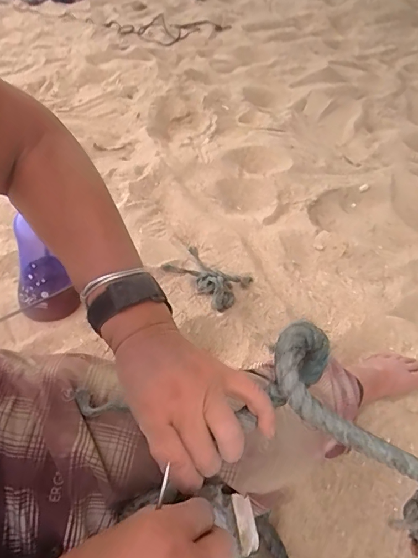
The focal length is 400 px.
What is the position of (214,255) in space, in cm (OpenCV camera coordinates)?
(1.4, -5.5, 94.3)

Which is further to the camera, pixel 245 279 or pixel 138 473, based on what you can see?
pixel 245 279

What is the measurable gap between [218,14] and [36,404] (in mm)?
2148

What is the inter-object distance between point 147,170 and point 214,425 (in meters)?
0.948

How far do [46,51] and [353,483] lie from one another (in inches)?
68.37

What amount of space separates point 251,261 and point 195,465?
2.247 ft

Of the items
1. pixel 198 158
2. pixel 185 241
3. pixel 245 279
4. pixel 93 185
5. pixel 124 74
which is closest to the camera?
pixel 93 185

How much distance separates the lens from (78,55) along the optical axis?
1567 mm

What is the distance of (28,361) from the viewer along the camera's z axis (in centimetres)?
39.4

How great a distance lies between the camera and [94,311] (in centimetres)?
32.9

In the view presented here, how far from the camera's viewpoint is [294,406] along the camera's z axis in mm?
299

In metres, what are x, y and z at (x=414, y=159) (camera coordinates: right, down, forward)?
(0.633, -0.367, 1.246)

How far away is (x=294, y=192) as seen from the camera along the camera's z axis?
3.442 ft

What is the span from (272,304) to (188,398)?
0.598 meters

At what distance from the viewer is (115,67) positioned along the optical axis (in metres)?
1.540

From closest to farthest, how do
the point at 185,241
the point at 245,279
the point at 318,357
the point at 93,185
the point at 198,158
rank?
the point at 318,357, the point at 93,185, the point at 245,279, the point at 185,241, the point at 198,158

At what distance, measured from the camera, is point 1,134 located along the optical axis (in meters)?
0.315

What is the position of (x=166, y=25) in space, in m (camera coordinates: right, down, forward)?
(-0.198, -1.167, 1.864)

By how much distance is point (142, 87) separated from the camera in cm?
138.9

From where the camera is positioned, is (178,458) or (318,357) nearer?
(178,458)

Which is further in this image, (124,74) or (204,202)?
(124,74)

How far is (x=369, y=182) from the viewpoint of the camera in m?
1.102

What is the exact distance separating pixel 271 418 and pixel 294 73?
5.066ft
